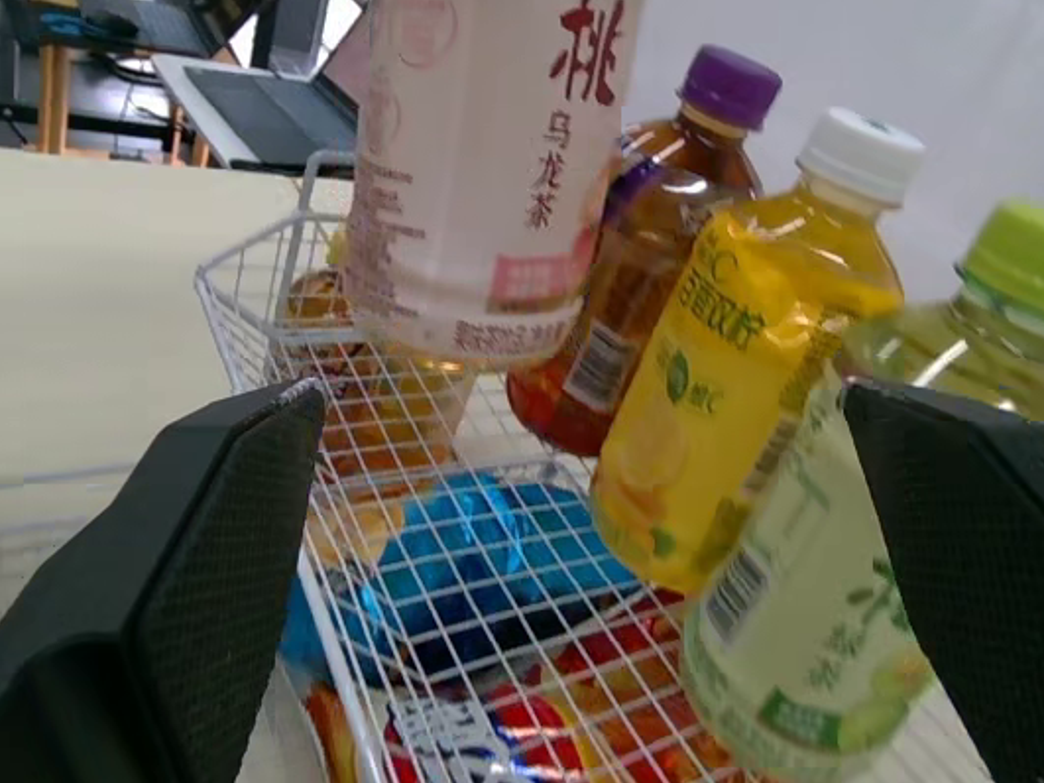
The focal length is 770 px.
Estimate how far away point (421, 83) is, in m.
0.177
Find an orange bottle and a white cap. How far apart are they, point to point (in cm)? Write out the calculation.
Orange bottle: at (687, 164), depth ≈ 25.7 cm
White cap: at (852, 150), depth ≈ 20.5 cm
Gap across the image ≈ 3.5 cm
Depth gap = 25.7 - 20.5 = 5.2 cm
Distance = √(gap across the image² + depth gap²) = √(3.5² + 5.2²) = 6.3 cm
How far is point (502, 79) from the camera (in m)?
0.175
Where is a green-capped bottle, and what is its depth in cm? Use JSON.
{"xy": [805, 665], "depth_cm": 20.2}
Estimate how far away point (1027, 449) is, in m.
0.074
